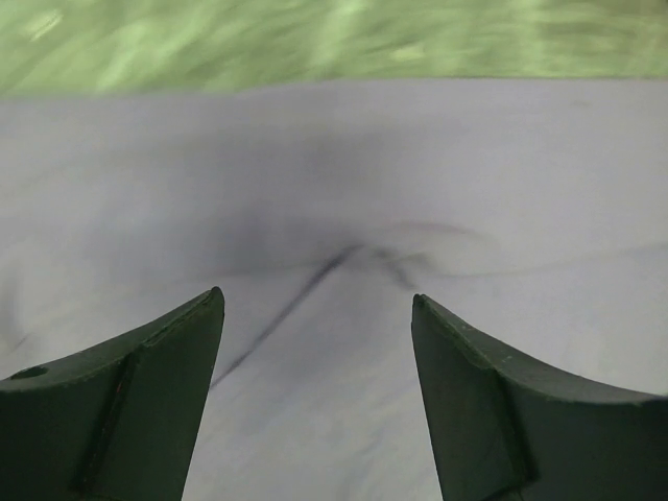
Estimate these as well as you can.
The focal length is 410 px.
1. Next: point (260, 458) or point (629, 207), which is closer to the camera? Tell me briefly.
Point (260, 458) is in front.
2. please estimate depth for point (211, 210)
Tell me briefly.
The camera is 209 mm from point (211, 210).
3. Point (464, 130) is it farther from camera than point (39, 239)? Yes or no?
yes
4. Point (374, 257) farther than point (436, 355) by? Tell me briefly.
Around 132 mm, I think.
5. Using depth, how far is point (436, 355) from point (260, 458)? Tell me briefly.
181 mm or so.
